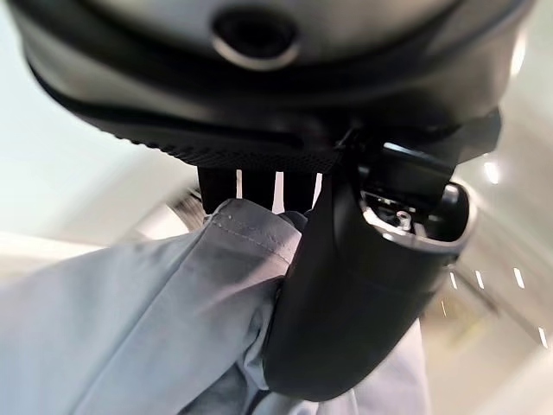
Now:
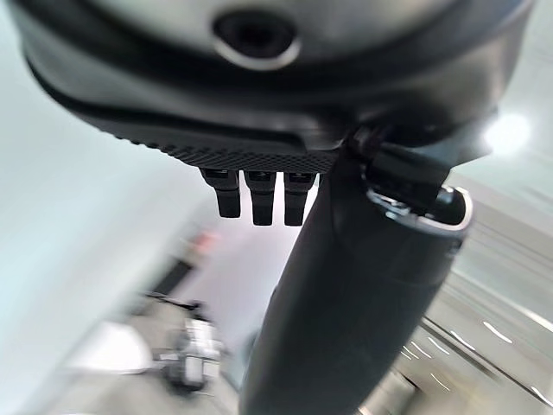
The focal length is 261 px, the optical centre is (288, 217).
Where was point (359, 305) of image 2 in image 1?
on the gripper
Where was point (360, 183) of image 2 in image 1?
on the gripper
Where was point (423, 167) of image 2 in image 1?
on the gripper
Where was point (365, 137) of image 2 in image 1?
on the gripper
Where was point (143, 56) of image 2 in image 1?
on the gripper
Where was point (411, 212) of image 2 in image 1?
on the gripper
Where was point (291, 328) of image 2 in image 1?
on the gripper
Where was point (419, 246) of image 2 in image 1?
on the gripper
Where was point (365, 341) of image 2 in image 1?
on the gripper
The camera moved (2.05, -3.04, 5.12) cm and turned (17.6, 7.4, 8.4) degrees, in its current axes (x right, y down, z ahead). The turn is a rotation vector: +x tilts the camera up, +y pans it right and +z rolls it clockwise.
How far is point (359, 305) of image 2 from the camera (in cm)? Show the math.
In image 1: it moves with the camera, so can't triangulate
Estimated depth ≈ 7.0 cm
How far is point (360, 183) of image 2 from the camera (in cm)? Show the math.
In image 1: it moves with the camera, so can't triangulate
Estimated depth ≈ 6.4 cm
